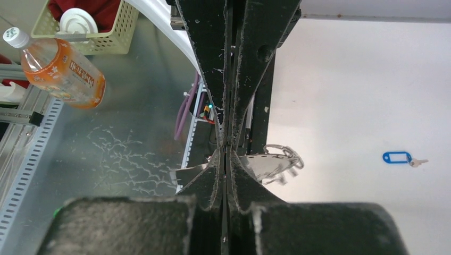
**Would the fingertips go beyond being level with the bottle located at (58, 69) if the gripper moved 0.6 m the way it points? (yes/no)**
Yes

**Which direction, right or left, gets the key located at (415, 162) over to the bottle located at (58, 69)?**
Left

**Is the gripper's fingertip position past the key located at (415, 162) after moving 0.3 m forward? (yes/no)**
Yes

